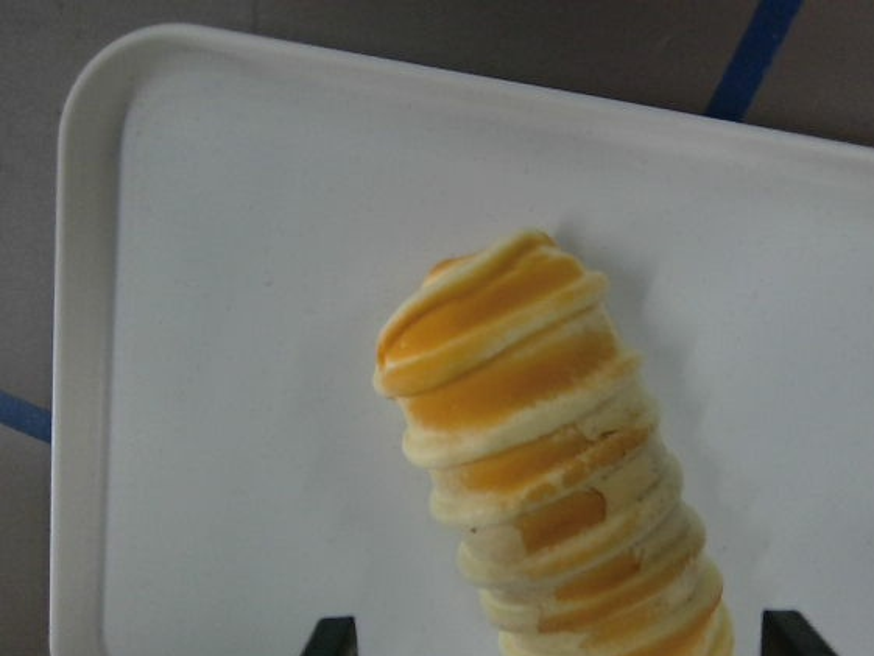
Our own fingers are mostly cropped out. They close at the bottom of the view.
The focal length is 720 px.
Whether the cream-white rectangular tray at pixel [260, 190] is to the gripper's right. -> No.
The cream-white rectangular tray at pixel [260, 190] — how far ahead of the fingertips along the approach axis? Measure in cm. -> About 5.0 cm.
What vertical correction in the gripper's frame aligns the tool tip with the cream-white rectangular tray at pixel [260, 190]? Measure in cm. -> Up 10.3 cm.
